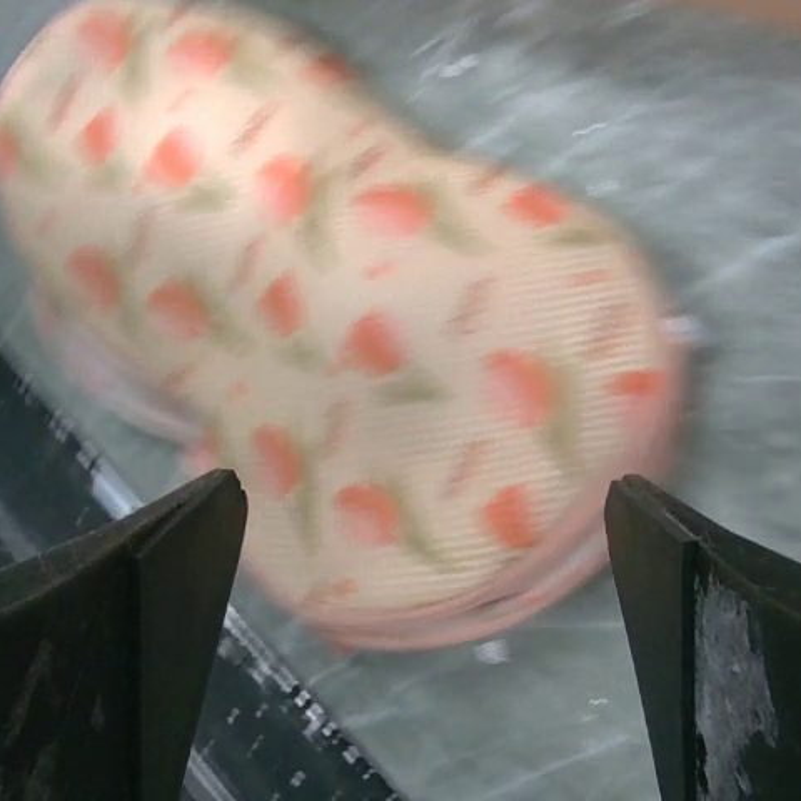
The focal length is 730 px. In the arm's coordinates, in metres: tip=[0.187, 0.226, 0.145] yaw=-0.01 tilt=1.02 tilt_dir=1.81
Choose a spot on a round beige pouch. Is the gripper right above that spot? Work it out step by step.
Round beige pouch: at (352, 304)
Spot straight below the gripper: (536, 481)
Offset right in the image ≈ -0.065 m
Offset up in the image ≈ 0.061 m
Image right, in the arm's axes = (cos(yaw), sin(yaw)) = (cos(-0.01), sin(-0.01)) = (1.000, -0.010)
Image up, in the arm's axes = (-sin(yaw), cos(yaw)) = (0.010, 1.000)
Move = offset right × image right + offset up × image up = -0.065 × (1.000, -0.010) + 0.061 × (0.010, 1.000) = (-0.064, 0.062) m
Goal = tip + move = (0.187, 0.226) + (-0.064, 0.062) = (0.123, 0.288) m
Distance to move = √((-0.064)² + 0.062²) = 0.089 m
Lined up (within 0.02 m)? 0.089 ≥ 0.02, so no
